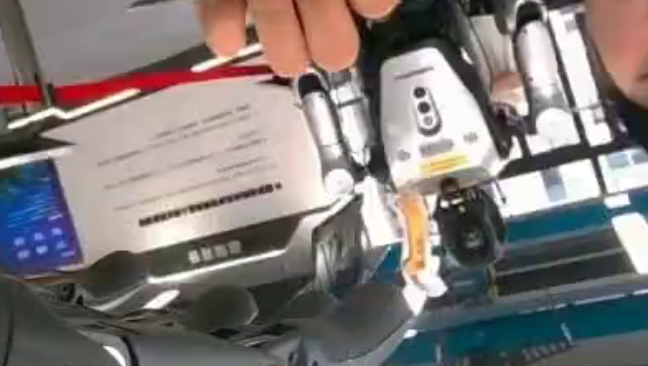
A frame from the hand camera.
<question>How much extra distance from the camera does the point at (617, 292) have compared with the point at (424, 109)?
(A) 1.4 feet
(B) 5.3 feet
(C) 10.6 feet
(D) 2.7 feet</question>
<answer>(B) 5.3 feet</answer>
<question>I want to know how far the point at (182, 132) is from the camera.
(A) 21.2 feet
(B) 42.5 feet
(C) 85.4 feet
(D) 171.5 feet</question>
<answer>(A) 21.2 feet</answer>
<question>what is distance between the point at (216, 261) and the point at (617, 292)
(A) 47.7 feet
(B) 12.2 feet
(C) 6.2 feet
(D) 24.1 feet</question>
<answer>(B) 12.2 feet</answer>
